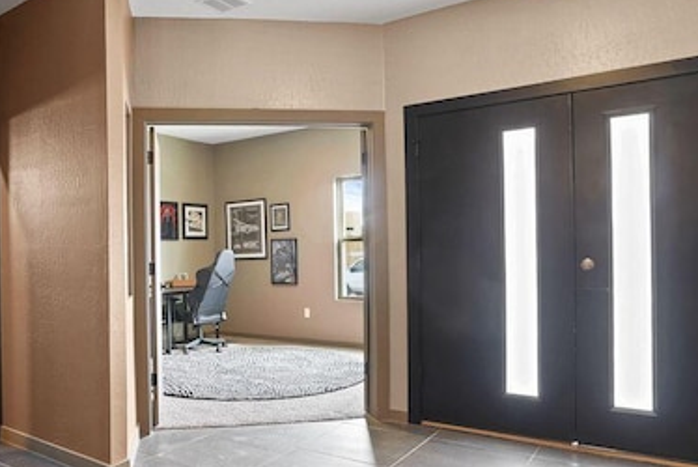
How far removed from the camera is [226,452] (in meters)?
3.14

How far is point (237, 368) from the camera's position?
17.9 feet

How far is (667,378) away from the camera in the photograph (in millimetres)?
3234

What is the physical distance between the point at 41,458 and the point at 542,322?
3.10 m

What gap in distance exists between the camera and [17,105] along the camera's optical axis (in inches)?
124

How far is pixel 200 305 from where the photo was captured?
6.31 meters

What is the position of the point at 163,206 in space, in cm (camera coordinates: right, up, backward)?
(-261, 38, -731)

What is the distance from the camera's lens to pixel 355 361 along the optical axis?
598 centimetres

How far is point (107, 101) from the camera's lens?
274cm

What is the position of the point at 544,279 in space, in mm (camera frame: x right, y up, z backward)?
(1135, -281, -3501)

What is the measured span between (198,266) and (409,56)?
5.13 m

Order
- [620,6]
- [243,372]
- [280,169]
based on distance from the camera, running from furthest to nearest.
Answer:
1. [280,169]
2. [243,372]
3. [620,6]

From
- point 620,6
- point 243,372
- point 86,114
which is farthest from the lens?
point 243,372

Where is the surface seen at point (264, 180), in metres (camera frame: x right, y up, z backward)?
(-1.24, 0.75, -7.71)

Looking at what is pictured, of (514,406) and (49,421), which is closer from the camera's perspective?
(49,421)

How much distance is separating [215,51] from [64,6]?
1.00 metres

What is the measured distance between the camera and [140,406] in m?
3.35

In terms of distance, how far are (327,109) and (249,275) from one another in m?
4.37

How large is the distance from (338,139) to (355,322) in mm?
2338

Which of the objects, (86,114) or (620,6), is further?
(620,6)

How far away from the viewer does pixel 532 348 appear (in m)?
3.55

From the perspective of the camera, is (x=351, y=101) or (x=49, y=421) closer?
(x=49, y=421)

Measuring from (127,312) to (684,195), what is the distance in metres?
3.10
